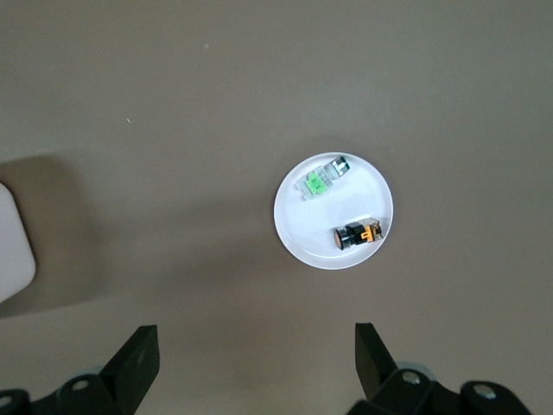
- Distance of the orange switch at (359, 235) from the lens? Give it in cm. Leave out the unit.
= 50.9
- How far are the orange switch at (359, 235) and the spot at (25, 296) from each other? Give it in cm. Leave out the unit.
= 58.1
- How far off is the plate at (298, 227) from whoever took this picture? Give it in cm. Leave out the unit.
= 54.3
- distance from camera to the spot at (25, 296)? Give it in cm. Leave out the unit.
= 58.0
